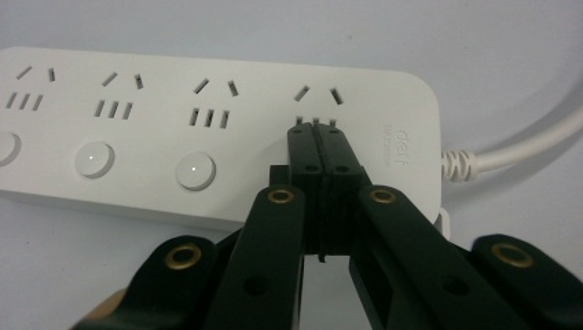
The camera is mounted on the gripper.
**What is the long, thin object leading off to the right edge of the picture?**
It is a white power cable.

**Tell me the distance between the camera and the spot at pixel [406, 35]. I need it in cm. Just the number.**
16.3

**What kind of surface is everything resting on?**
A plain, pale surface

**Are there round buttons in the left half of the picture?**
Yes, there are.

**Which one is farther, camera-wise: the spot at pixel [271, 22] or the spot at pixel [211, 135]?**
spot at pixel [271, 22]

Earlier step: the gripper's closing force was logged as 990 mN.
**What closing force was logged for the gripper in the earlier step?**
The logged closing force was 990 mN.

